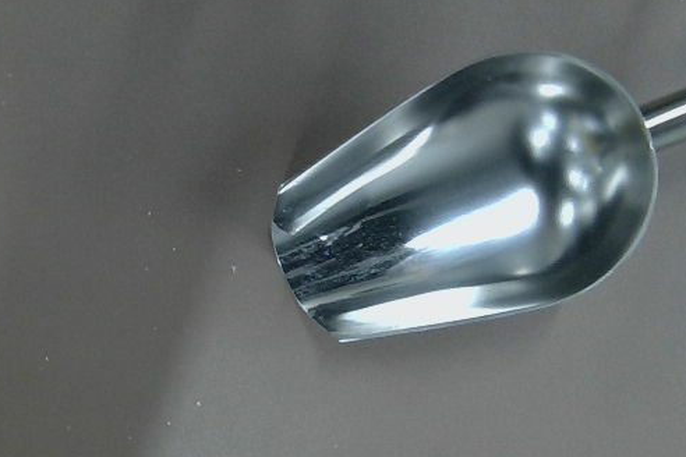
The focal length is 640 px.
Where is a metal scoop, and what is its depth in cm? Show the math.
Position in the image: (494, 197)
Opposite edges: (489, 59), (532, 308)
Span in the image = √((532 − 489)² + (308 − 59)²) = 253 px
Physical span ≈ 9.7 cm
Distance = focal length × physical span / span in the image = 640 × 9.7 / 253 = 24.5 cm
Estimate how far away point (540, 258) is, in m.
0.259
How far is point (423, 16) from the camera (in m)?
0.274
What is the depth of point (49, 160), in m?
0.279
